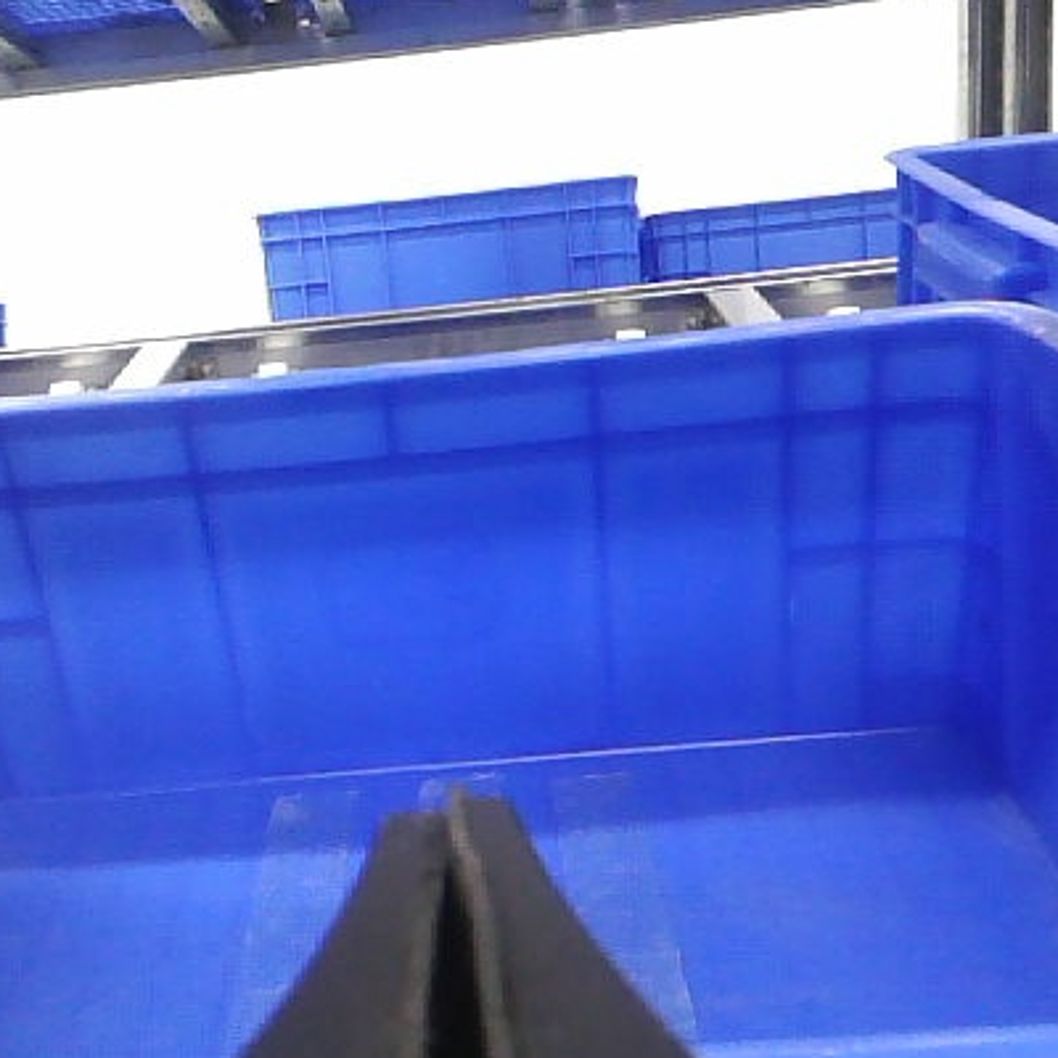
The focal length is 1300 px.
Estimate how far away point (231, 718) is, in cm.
49.5
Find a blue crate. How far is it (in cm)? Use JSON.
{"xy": [556, 236], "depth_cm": 149.9}
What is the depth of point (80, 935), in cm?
44.0
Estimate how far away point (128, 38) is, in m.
1.983
